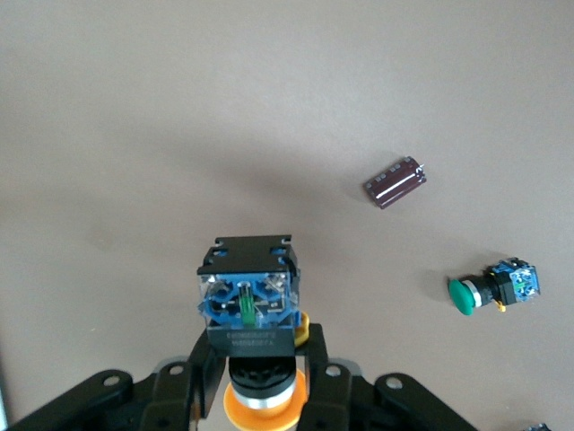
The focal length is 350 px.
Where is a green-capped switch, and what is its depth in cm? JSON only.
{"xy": [492, 286], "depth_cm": 35.2}
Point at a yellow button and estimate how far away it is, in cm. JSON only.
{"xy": [246, 296], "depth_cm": 12.6}
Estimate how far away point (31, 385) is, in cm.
42.7
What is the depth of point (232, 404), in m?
0.151
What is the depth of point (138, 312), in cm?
39.8
